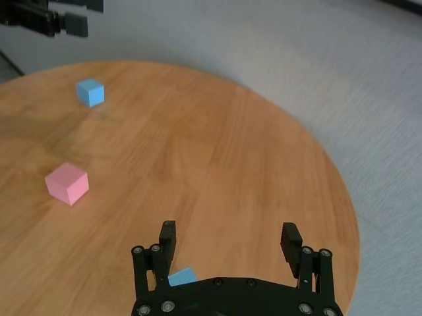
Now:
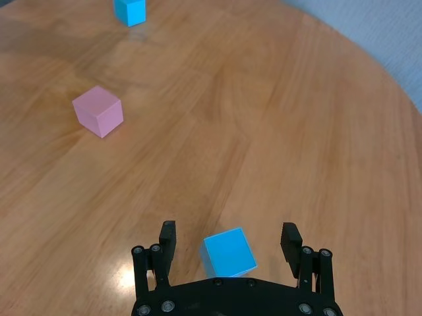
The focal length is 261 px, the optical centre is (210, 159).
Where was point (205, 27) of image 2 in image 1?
[155, 102]
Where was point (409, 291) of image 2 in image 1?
hidden
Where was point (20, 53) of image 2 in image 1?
out of view
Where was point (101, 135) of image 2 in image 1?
[70, 204]
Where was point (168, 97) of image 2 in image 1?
[127, 165]
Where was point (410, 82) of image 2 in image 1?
[322, 134]
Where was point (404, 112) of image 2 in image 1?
[318, 159]
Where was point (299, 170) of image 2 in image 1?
[238, 215]
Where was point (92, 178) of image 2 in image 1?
[63, 242]
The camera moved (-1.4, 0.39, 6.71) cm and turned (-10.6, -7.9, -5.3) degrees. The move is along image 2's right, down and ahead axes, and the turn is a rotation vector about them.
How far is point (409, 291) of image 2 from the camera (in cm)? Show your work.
In image 1: hidden, so can't triangulate
Depth: about 22.2 cm
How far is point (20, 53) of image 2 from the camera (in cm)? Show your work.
In image 1: out of view, so can't triangulate
Depth: about 29.4 cm
